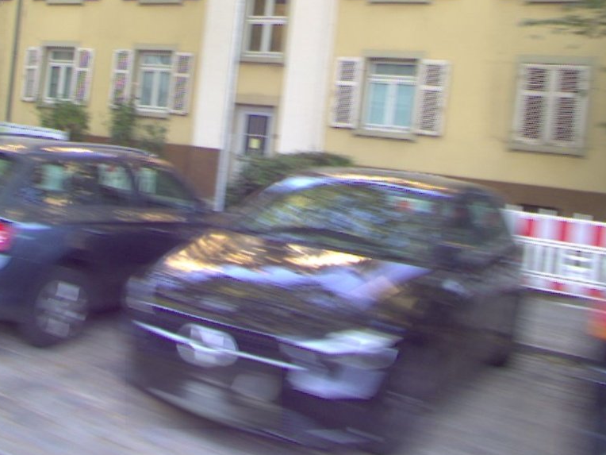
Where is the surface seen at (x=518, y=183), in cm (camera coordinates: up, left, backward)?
(89, -439, -1650)

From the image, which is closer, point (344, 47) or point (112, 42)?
point (344, 47)

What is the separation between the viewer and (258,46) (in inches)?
827

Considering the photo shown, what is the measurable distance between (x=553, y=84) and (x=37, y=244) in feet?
42.8

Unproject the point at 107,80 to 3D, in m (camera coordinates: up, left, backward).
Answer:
(3.94, 5.44, -21.25)

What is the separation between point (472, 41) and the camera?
1685 cm

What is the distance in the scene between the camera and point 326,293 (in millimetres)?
4428

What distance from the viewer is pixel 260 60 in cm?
1885

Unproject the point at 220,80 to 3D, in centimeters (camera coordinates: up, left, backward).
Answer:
(356, 208, -1940)

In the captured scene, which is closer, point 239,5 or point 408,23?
point 408,23

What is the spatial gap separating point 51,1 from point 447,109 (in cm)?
1220

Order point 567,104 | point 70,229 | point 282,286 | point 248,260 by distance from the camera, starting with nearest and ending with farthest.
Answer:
point 282,286 → point 248,260 → point 70,229 → point 567,104

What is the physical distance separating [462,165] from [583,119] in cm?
254

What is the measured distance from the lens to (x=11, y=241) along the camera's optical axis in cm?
528

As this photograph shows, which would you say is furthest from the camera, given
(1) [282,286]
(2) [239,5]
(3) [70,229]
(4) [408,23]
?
(2) [239,5]

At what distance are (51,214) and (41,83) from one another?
716 inches

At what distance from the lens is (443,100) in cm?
1710

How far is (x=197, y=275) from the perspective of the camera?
181 inches

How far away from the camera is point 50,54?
2241cm

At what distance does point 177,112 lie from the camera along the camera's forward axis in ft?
66.0

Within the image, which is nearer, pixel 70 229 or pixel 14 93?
pixel 70 229

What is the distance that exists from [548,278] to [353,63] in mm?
7459

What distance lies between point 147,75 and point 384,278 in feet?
57.7
